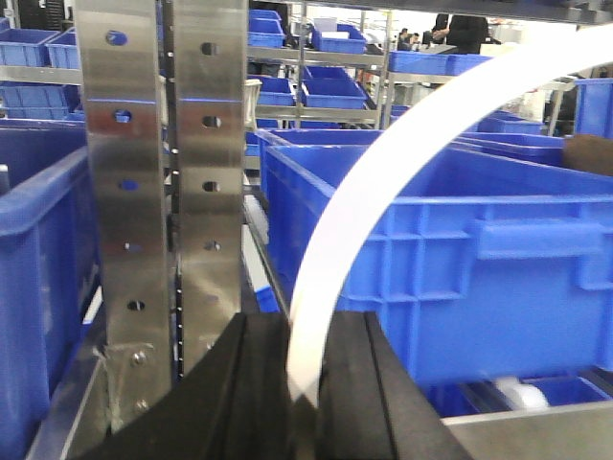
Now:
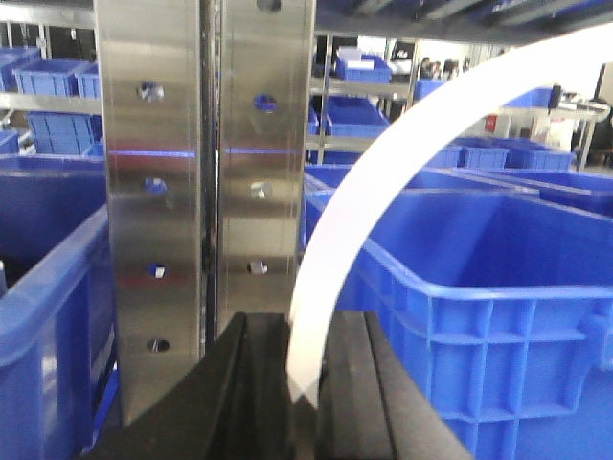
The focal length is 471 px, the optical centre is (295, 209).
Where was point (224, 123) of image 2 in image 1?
[178, 66]
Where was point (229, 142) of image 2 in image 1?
[182, 82]
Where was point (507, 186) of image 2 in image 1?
[458, 143]
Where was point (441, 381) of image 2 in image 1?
[357, 272]
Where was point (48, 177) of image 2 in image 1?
[28, 132]
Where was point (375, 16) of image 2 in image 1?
out of view
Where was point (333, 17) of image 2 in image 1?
out of view
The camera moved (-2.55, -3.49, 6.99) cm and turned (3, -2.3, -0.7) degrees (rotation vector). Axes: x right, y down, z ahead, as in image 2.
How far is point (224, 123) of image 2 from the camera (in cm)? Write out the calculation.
In image 1: (178, 66)
Lens distortion: small
With the camera's turn undone = (178, 66) rotated by (-3, 2.3, 0.7) degrees = (201, 92)
Parallax in y = 92 - 123 = -31 px
Pixels from centre = 92 - 209 = -117 px
Depth = (focal length * move down - pixels from centre * move ahead) / parallax = (471 * (-3.49) - (-117) * 6.99) / (-31) = (-1643.79 - (-817.83)) / (-31) = -825.96 / (-31) = 26.6 cm
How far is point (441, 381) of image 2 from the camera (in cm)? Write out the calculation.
In image 1: (357, 272)
Lens distortion: small
With the camera's turn undone = (357, 272) rotated by (-3, 2.3, 0.7) degrees = (376, 299)
Parallax in y = 299 - 381 = -82 px
Pixels from centre = 299 - 209 = 90 px
Depth = (focal length * move down - pixels from centre * move ahead) / parallax = (471 * (-3.49) - 90 * 6.99) / (-82) = (-1643.79 - 629.1) / (-82) = -2272.89 / (-82) = 27.7 cm
